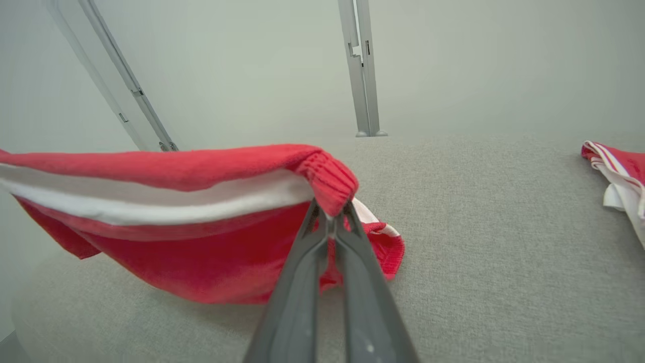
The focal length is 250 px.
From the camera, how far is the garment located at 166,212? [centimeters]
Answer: approx. 11.6 centimeters
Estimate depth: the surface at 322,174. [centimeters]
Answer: approx. 9.1 centimeters
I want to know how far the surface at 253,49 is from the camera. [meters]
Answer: approx. 0.798 meters
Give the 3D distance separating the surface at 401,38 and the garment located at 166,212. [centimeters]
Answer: approx. 69.1 centimeters
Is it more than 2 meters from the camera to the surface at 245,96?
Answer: no
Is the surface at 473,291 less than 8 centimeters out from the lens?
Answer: no
